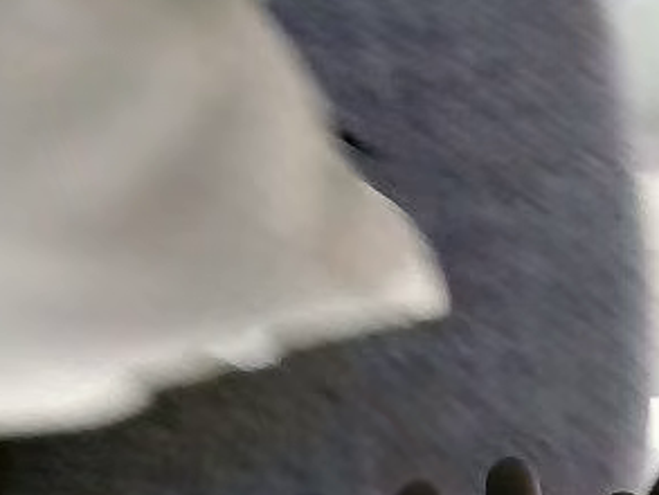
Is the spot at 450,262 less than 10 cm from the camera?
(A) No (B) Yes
A
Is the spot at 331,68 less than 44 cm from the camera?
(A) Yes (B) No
A
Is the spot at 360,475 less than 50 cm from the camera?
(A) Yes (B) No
A
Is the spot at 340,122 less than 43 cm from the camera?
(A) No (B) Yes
B
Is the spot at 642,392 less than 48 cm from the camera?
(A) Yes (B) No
A
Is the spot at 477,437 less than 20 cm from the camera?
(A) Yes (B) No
B
